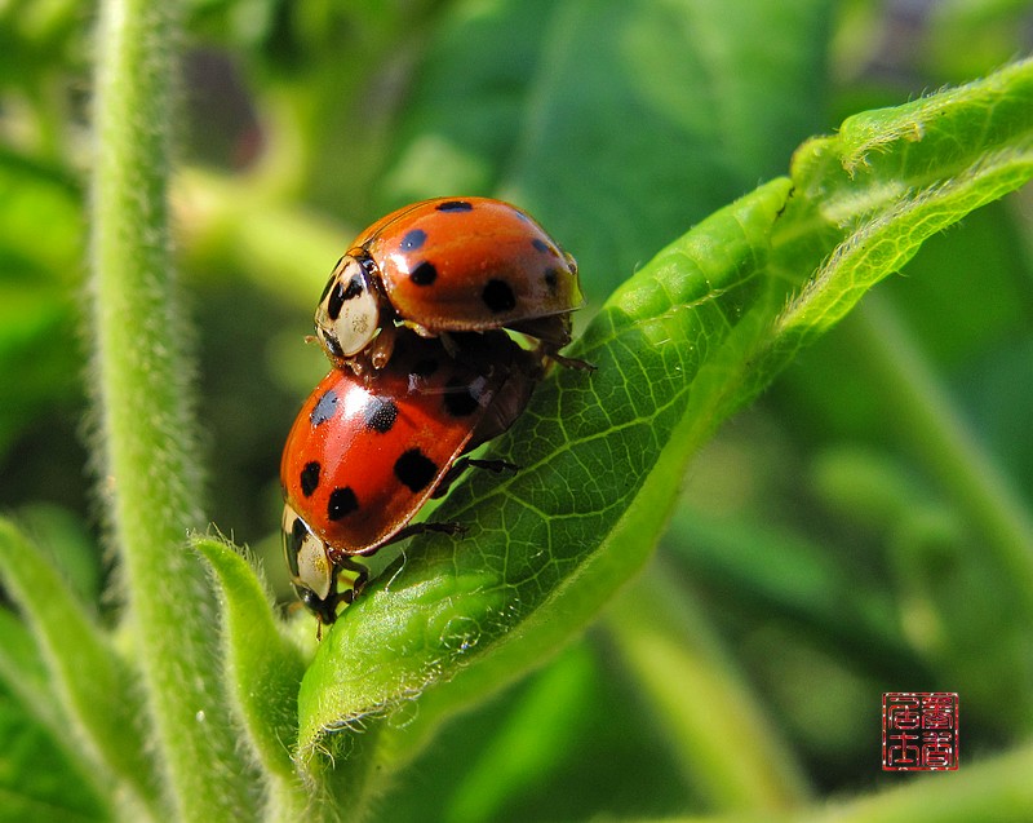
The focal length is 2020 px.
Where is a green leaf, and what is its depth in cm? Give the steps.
Pixel: (553, 481)
Edge pixels: (310, 765), (785, 181)
Apparent size = √((785 − 310)² + (765 − 181)²) = 753 px
Physical size ≈ 1.6 cm
Depth = focal length × physical size / apparent size = 2020 × 1.6 / 753 = 4.3 cm
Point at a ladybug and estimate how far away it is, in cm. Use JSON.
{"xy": [391, 452], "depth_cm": 4.6}
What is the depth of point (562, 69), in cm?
6.7
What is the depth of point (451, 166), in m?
0.065
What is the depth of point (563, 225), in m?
0.061
